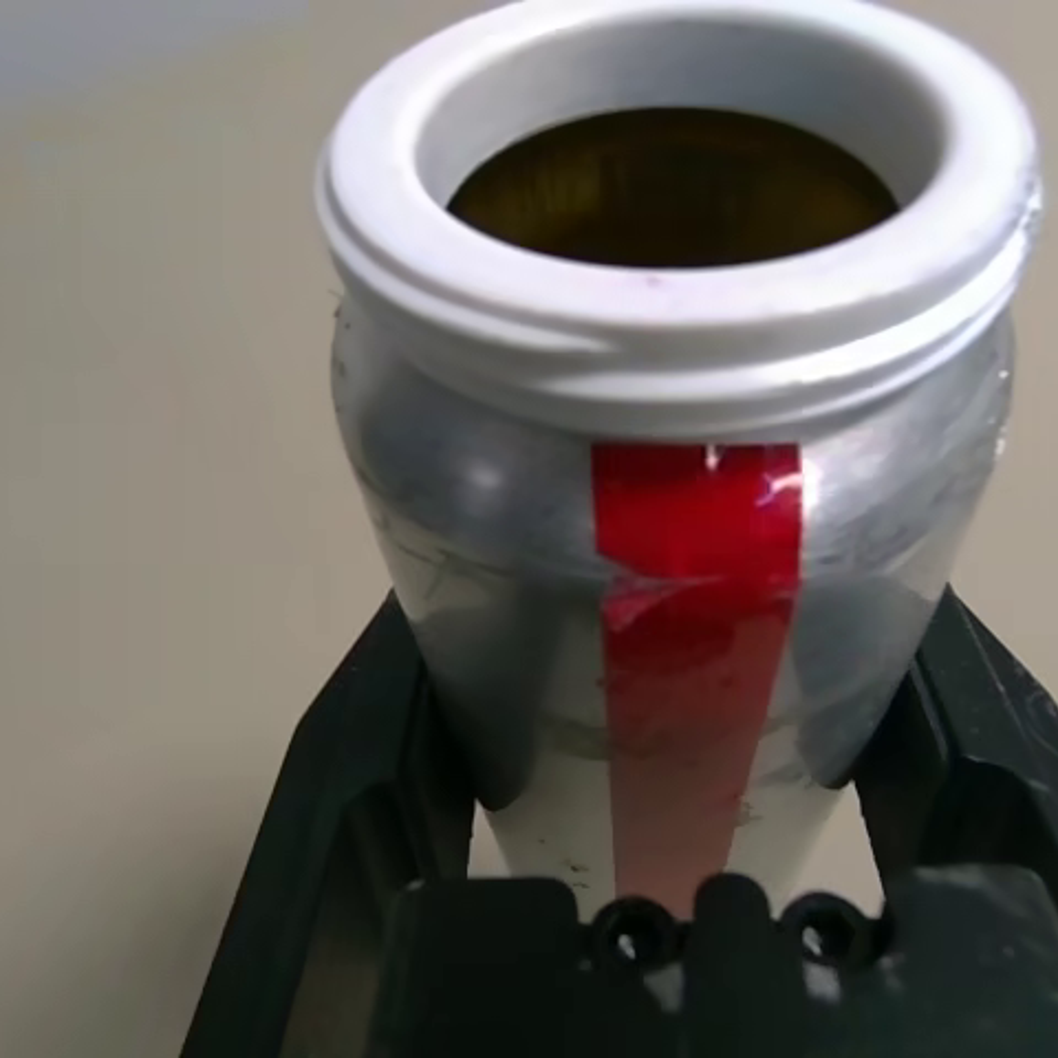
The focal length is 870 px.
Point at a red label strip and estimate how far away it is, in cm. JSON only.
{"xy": [702, 523], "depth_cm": 5.5}
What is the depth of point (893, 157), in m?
0.068
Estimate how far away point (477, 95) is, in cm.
6.9
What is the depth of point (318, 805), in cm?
7.5
